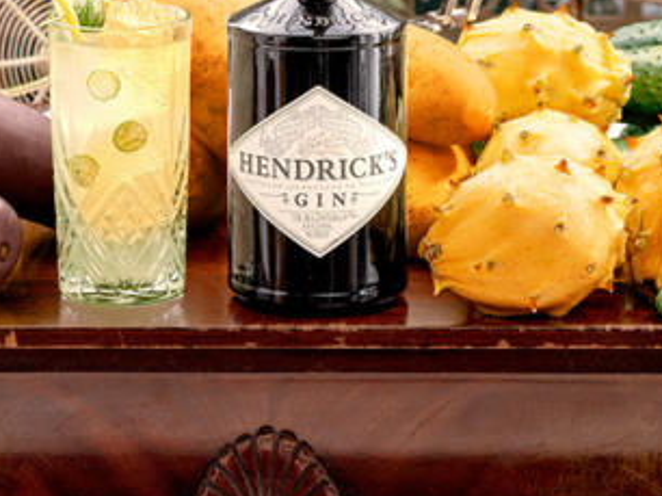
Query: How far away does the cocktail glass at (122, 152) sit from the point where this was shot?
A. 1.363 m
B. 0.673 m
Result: A
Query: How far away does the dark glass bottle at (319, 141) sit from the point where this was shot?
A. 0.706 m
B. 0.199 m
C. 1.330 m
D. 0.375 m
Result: C
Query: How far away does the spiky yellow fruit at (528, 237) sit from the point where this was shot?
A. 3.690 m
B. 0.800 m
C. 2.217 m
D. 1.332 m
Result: D
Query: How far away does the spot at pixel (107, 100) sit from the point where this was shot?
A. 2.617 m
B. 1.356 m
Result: B
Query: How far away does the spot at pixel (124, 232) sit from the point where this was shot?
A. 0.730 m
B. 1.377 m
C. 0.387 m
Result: B
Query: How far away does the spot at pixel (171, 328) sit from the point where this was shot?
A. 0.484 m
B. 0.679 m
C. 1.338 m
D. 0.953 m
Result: C
